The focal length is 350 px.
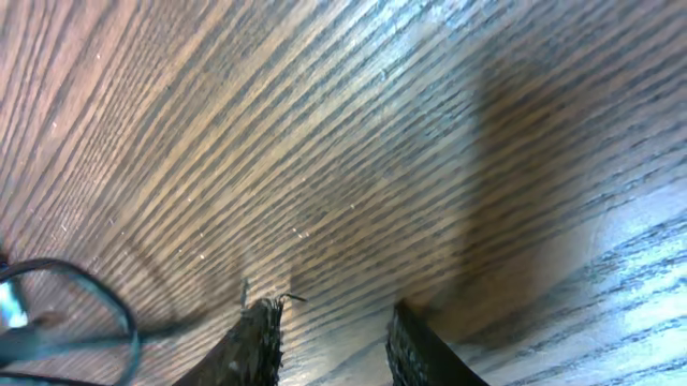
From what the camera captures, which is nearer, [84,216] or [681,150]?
[681,150]

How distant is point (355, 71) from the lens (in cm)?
7.9

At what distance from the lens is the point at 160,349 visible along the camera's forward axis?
0.15 meters

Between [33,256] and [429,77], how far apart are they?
208 millimetres

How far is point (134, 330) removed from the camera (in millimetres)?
158

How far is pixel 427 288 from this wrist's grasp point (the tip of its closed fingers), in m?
0.03

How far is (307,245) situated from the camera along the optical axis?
0.331ft

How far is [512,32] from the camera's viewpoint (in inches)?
2.55

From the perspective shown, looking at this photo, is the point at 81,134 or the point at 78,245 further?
the point at 78,245

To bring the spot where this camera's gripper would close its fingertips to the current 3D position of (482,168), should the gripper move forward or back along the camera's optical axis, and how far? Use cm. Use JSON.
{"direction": "back", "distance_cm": 2.0}

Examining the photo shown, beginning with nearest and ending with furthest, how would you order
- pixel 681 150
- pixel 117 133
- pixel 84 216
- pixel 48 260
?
pixel 681 150, pixel 117 133, pixel 84 216, pixel 48 260

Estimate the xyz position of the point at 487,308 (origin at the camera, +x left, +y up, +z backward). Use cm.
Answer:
(-3.6, -2.9, -8.5)

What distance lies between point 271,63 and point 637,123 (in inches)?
3.04

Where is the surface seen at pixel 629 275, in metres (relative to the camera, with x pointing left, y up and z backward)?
(-0.059, -0.017, -0.071)

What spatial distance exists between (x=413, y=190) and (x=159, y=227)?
0.09 m

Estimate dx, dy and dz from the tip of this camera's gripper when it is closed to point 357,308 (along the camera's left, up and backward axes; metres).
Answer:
(-0.005, 0.001, -0.007)

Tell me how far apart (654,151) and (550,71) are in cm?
2.3

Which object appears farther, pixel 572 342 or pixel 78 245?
pixel 78 245

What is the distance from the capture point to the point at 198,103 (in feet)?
0.33

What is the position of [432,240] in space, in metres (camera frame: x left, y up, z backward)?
(-0.022, -0.012, -0.085)

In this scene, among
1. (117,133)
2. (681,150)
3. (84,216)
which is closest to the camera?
(681,150)

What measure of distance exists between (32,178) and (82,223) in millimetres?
31

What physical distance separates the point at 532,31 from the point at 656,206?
4.0cm

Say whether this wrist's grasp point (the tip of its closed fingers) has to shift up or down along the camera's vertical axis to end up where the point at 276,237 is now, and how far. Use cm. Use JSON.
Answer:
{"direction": "up", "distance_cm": 2.1}

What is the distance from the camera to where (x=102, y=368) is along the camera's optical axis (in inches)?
7.25

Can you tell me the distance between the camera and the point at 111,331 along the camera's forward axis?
16.6 centimetres

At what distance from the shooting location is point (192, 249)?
122 millimetres
